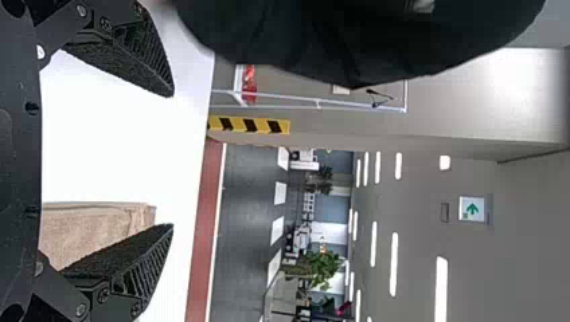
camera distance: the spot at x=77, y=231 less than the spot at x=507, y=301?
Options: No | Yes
Yes
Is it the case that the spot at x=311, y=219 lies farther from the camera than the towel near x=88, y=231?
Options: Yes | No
Yes
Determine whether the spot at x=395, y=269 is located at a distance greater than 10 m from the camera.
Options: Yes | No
No
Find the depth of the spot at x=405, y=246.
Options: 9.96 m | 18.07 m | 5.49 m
5.49 m
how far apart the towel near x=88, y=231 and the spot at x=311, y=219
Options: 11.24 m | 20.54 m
11.24 m
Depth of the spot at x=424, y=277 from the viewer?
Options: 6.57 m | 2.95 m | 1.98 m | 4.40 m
4.40 m
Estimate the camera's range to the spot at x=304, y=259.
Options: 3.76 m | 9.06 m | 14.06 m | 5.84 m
9.06 m
